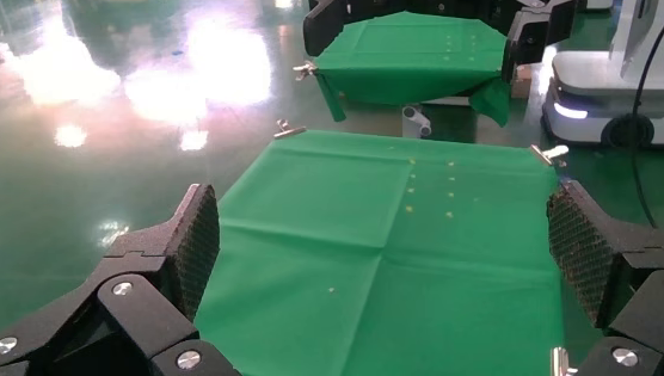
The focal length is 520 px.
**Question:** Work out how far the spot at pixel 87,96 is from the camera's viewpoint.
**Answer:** 3.33 meters

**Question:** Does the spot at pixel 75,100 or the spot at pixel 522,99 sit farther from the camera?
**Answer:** the spot at pixel 75,100

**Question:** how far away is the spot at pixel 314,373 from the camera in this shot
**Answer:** 0.66 meters

